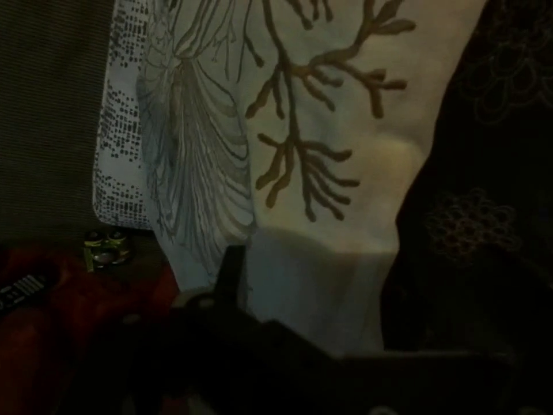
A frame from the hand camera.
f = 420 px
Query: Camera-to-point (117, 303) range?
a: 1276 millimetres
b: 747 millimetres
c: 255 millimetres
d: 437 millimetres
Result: b
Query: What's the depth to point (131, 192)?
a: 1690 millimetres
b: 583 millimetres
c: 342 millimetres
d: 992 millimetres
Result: b
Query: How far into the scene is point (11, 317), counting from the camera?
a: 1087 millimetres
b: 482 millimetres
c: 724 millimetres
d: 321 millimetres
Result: c
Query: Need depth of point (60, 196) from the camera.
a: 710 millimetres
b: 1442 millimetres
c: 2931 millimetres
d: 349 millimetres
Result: a
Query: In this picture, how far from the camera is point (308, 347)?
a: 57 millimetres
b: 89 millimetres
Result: b
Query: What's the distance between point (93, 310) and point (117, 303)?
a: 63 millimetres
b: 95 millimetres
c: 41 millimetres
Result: c
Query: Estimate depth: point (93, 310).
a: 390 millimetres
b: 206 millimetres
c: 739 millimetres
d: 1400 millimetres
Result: c
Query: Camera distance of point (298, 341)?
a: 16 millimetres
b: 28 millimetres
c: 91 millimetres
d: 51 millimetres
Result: c
